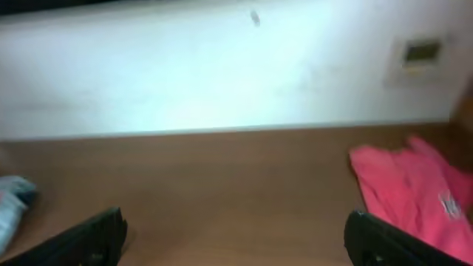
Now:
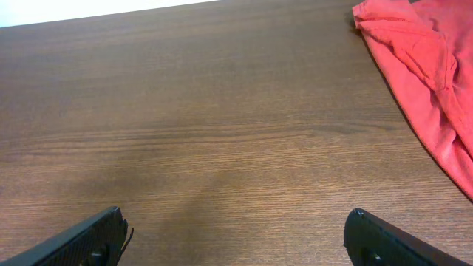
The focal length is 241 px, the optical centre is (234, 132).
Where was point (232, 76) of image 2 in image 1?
[265, 199]
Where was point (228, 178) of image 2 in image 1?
out of view
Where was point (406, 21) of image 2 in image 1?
[388, 168]
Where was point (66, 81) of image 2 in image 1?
[150, 189]
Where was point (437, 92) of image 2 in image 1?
hidden
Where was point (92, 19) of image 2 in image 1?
[163, 132]
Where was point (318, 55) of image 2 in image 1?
[326, 187]
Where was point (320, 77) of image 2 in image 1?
[326, 208]
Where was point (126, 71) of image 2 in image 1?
[190, 185]
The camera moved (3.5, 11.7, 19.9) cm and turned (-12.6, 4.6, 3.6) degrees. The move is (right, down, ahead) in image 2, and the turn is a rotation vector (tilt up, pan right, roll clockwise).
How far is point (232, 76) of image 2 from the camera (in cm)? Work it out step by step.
Same point in image 1: (265, 199)
Lens distortion: small
Without the rotation = (265, 199) rotated by (12.6, -4.6, -3.6) degrees = (247, 143)
Shift in y = 143 - 76 = 67 px
Pixels from centre = 143 - 132 = 11 px
Depth = (focal length * move down - pixels from centre * move ahead) / shift = (241 * 11.7 - 11 * 19.9) / 67 = (2819.7 - 218.9) / 67 = 2600.8 / 67 = 38.8 cm
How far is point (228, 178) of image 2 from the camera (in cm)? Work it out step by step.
Same point in image 1: out of view, so can't triangulate
Depth by eye: about 27.0 cm
